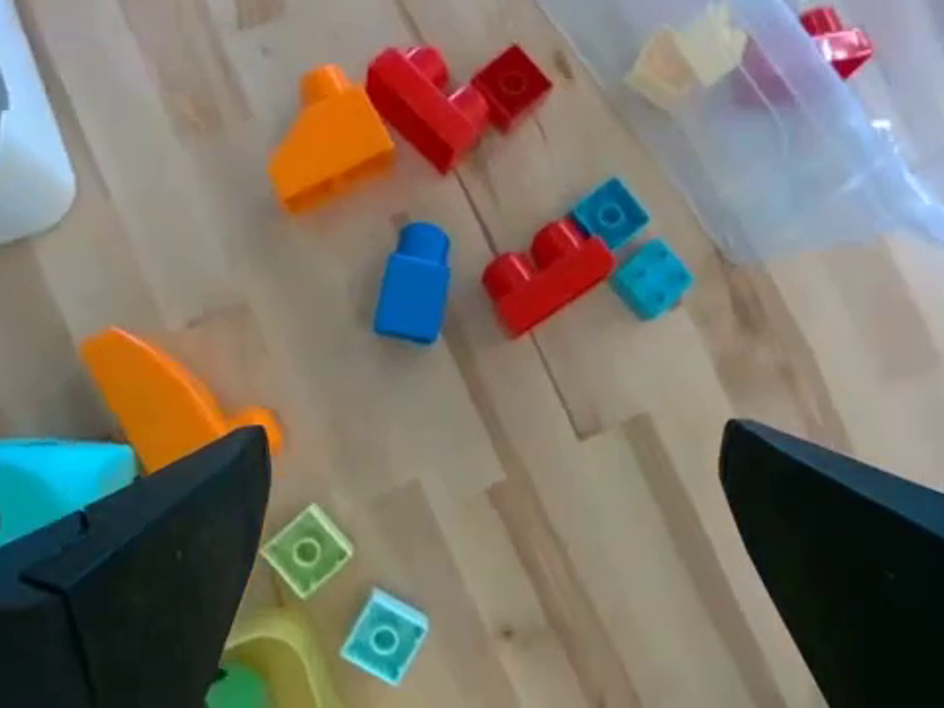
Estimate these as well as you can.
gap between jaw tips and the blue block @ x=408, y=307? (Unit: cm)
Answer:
21.4
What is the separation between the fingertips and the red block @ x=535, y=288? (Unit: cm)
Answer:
22.2
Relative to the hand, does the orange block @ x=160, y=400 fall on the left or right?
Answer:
left
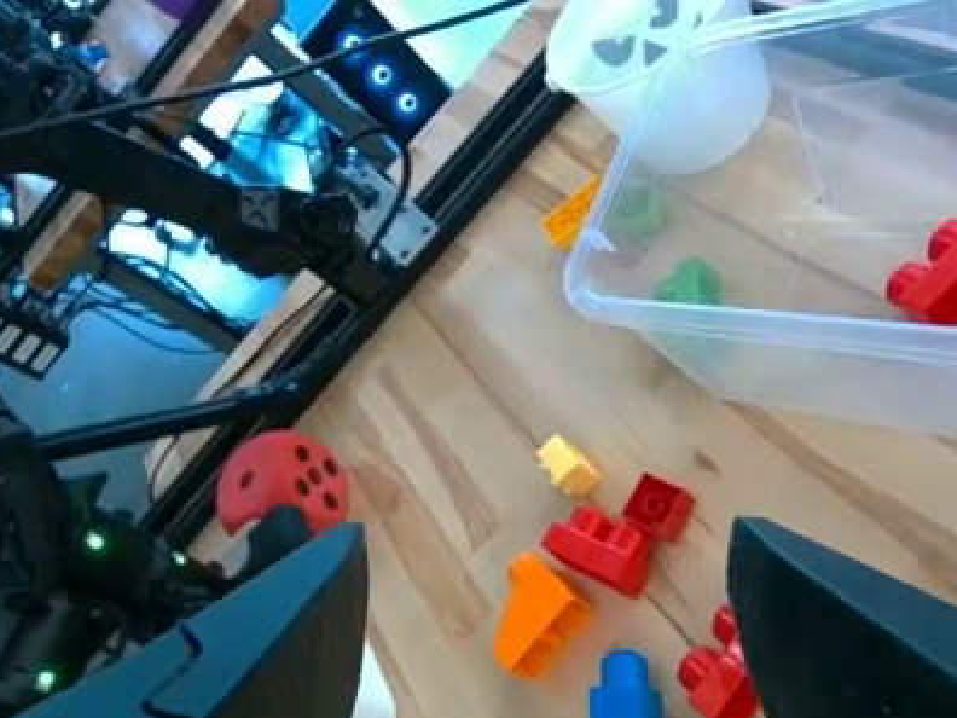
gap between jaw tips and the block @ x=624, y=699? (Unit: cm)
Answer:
35.4
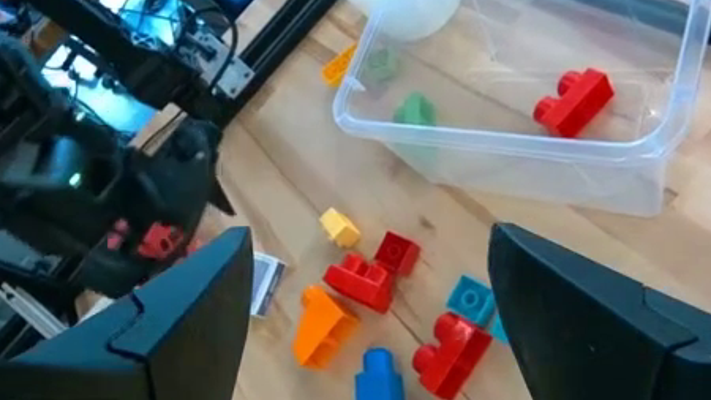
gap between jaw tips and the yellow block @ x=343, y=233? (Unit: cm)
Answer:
42.7
